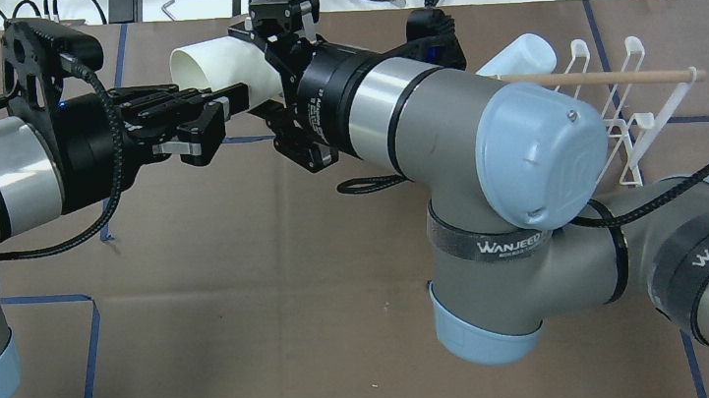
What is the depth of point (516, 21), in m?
1.048
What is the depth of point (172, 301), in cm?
88.9
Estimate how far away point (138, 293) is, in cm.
89.6
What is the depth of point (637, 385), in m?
0.808
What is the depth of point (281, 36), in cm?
56.4
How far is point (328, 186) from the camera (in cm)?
94.8
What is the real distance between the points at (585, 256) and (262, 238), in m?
0.518
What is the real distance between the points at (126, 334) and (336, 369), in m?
0.269
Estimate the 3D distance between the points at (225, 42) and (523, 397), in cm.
52.8
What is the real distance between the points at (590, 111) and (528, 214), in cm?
6.3
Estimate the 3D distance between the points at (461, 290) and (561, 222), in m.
0.081
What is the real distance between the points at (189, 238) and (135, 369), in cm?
19.5
